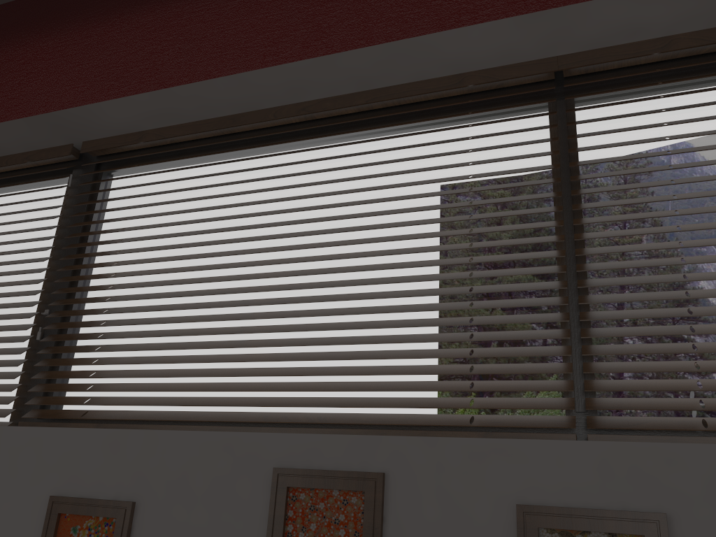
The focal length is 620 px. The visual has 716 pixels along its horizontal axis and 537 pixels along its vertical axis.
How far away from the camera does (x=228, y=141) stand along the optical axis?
68.7 inches

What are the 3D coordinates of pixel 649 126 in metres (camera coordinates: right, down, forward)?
(0.63, -0.30, 1.33)

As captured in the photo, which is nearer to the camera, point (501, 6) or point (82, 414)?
point (501, 6)

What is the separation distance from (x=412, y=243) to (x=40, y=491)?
37.7 inches

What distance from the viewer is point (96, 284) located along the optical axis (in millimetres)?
1837

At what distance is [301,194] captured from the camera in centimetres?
168

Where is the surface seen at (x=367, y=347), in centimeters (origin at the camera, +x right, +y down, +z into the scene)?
(2, 19, 146)

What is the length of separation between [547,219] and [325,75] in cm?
66

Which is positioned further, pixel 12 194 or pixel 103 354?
pixel 12 194

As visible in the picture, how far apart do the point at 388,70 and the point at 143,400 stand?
1.03 meters

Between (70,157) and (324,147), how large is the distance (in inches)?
36.3

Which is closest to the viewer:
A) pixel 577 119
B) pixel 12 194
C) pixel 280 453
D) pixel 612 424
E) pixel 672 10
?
pixel 280 453

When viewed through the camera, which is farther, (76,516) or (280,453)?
(76,516)

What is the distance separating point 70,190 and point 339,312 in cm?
108

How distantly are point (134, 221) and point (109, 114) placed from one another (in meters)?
0.32

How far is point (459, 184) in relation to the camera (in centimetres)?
153

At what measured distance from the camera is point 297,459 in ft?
3.51

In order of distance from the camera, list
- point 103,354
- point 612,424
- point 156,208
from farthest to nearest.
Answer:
point 156,208 → point 103,354 → point 612,424

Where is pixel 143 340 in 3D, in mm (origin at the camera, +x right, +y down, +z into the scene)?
(-588, 199, 1702)

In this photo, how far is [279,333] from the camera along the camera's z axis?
1.56 meters

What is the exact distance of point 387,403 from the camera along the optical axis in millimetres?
1332

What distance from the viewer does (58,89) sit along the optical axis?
6.01 ft

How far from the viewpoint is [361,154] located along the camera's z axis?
157 centimetres
